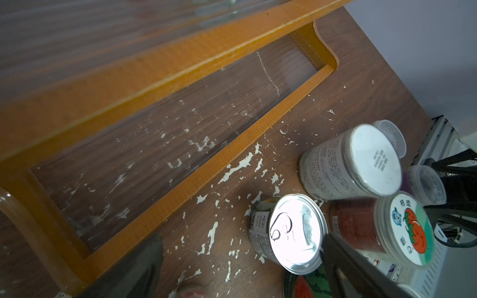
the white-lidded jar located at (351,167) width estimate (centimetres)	8.0
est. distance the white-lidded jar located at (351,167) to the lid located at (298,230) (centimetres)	9.1
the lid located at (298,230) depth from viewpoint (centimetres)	18.2
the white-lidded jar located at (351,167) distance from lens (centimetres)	19.2
